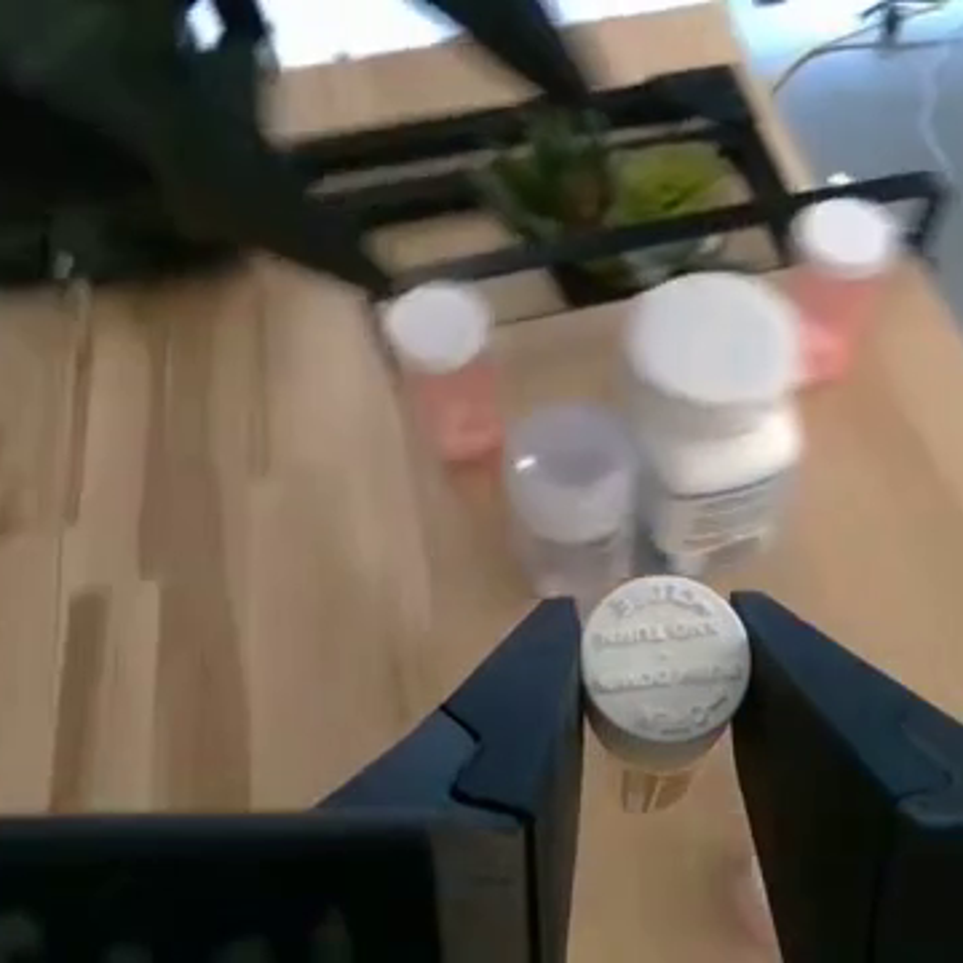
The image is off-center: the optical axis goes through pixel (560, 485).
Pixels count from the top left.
- Estimate the camera-relative 3D coordinates of the white jar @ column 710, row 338. Units: centimetres. Axes: x right, y up, z backward.
= [3.1, 3.3, -19.9]
